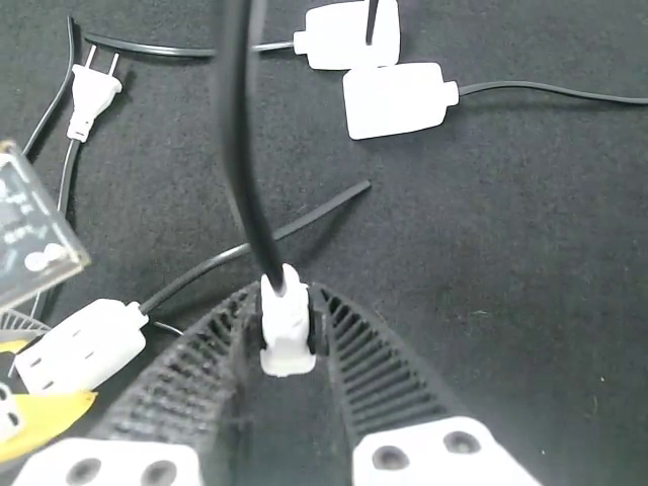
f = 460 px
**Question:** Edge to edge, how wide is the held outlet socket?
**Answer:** 0.032 m

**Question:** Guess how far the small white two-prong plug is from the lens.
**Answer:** 0.118 m

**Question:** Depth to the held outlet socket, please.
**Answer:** 0.199 m

